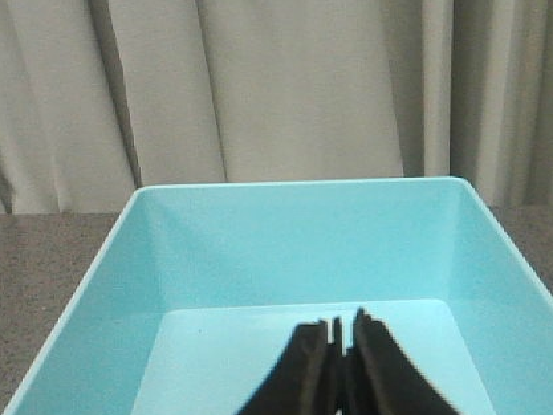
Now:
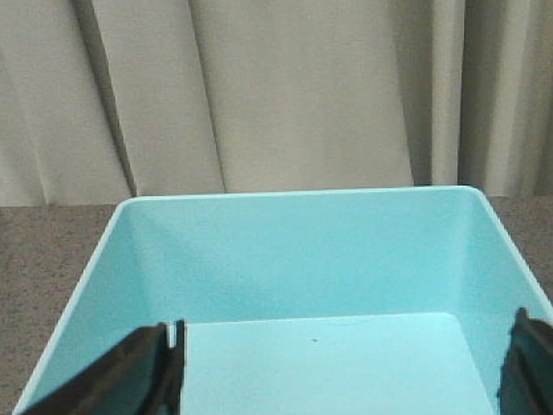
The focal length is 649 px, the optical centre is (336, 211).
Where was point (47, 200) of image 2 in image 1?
[61, 208]
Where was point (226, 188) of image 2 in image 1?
hidden
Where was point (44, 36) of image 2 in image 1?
[65, 51]
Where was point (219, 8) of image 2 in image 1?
[227, 27]
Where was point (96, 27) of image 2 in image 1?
[113, 43]
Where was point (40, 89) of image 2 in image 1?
[60, 100]
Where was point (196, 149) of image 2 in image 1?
[203, 158]
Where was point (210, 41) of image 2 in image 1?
[218, 58]
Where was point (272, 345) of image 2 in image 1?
[274, 326]
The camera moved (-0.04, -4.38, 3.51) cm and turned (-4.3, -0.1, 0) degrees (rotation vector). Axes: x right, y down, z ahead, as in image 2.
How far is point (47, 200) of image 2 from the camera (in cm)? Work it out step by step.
Same point in image 1: (61, 208)
Lens distortion: small
Without the rotation = (61, 208) rotated by (4.3, 0.1, 0) degrees = (61, 159)
Shift in y = 159 - 200 = -41 px
Pixels from centre = 159 - 211 = -52 px
Depth = (focal length × move down - pixels from centre × move ahead) / shift = (649 × (-4.38) - (-52) × 3.51) / (-41) = (-2842.62 - (-182.52)) / (-41) = -2660.1 / (-41) = 64.9 cm
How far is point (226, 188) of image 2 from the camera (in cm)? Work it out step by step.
Same point in image 1: hidden, so can't triangulate
Estimated depth ≈ 65.3 cm
